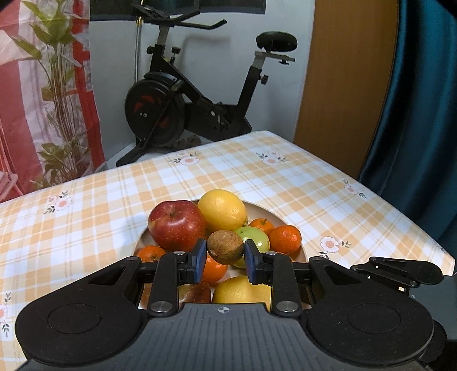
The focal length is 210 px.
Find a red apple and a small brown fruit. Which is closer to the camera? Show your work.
Red apple: pixel (175, 223), depth ~ 21.4 cm
Small brown fruit: pixel (224, 245), depth ~ 13.8 cm
Compare the depths: 13.8 < 21.4
Answer: small brown fruit
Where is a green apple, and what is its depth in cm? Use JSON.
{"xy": [253, 233], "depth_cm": 22.0}
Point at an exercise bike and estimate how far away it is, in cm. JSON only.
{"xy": [157, 114], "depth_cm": 119.9}
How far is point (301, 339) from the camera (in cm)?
4.5
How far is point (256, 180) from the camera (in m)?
0.382
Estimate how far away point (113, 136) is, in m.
1.329
